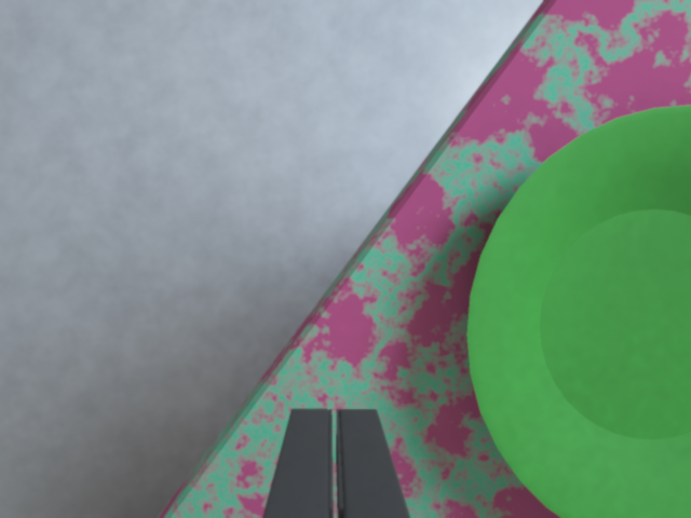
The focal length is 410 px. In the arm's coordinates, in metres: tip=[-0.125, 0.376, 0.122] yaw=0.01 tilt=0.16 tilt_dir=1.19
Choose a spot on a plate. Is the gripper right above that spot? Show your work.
Plate: at (636, 321)
Spot straight below the gripper: (322, 362)
Error right in the picture: about 0.131 m
Error up in the picture: about 0.018 m
Picture right, in the arm's axes = (cos(yaw), sin(yaw)) = (cos(0.01), sin(0.01)) = (1.000, 0.010)
Picture up, in the arm's axes = (-sin(yaw), cos(yaw)) = (-0.010, 1.000)
Move = error right * picture right + error up * picture up = 0.131 * (1.000, 0.010) + 0.018 * (-0.010, 1.000) = (0.131, 0.019) m
New position = tip + move = (-0.125, 0.376) + (0.131, 0.019) = (0.006, 0.395) m
Distance to move = sqrt(0.131^2 + 0.019^2) = 0.132 m
Lined up (within 0.02 m)? 0.132 >= 0.02, so no
